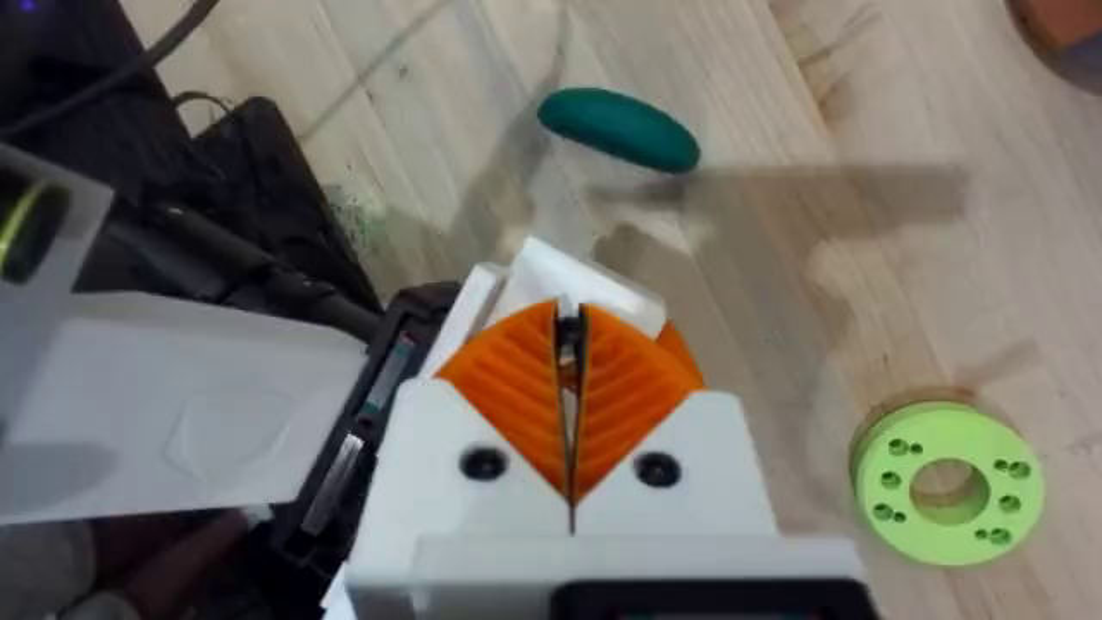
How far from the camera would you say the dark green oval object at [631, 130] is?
33 cm
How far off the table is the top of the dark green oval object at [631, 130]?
3 cm
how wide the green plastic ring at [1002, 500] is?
9 cm
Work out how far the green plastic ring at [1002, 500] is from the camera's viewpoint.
33 cm
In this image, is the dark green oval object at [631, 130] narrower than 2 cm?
no
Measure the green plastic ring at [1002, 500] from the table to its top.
2 cm
